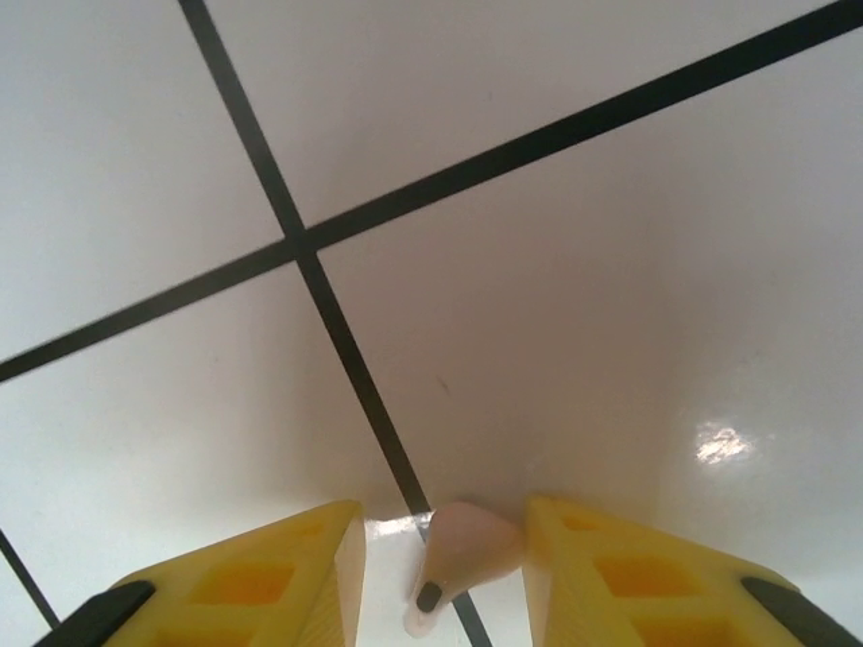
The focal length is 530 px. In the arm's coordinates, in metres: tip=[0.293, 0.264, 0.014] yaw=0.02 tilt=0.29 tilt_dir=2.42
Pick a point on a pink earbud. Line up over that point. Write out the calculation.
Pink earbud: pixel (461, 546)
Spot straight below the gripper: (444, 522)
Gap right in the picture ≈ 0.003 m
Gap up in the picture ≈ -0.004 m
Picture right, in the arm's axes = (cos(yaw), sin(yaw)) = (cos(0.02), sin(0.02)) = (1.000, 0.020)
Picture up, in the arm's axes = (-sin(yaw), cos(yaw)) = (-0.020, 1.000)
Move = gap right × picture right + gap up × picture up = 0.003 × (1.000, 0.020) + (-0.004) × (-0.020, 1.000) = (0.003, -0.004) m
Goal = tip + move = (0.293, 0.264) + (0.003, -0.004) = (0.296, 0.260) m
Length of the move = √(0.003² + (-0.004)²) = 0.005 m
Already lined up (within 0.02 m)? 0.005 < 0.02, so yes
